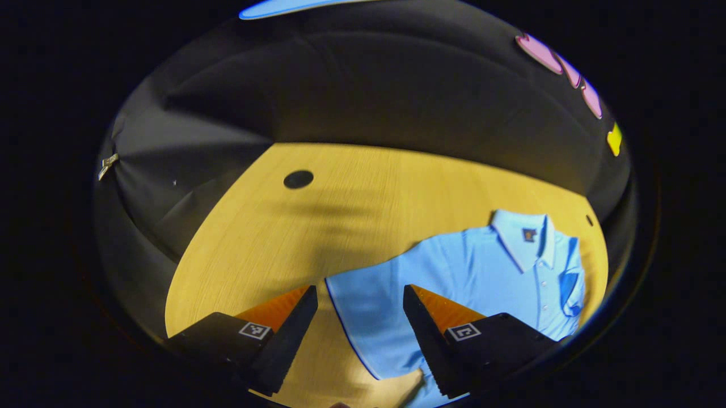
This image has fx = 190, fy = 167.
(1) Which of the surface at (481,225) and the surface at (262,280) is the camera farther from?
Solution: The surface at (481,225)
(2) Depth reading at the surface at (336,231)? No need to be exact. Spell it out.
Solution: Two hundred twenty-two millimetres
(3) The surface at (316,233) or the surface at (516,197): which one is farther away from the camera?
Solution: The surface at (516,197)
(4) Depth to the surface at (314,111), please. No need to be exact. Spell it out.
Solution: Two hundred sixty-five millimetres
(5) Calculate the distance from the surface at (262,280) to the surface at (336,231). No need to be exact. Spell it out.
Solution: One hundred fourteen millimetres
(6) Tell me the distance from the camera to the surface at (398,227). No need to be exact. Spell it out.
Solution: Two hundred twenty-seven millimetres
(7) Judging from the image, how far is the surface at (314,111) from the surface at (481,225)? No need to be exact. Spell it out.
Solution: Three hundred thirty-eight millimetres
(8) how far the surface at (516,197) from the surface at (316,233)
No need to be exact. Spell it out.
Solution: Three hundred seventy-nine millimetres
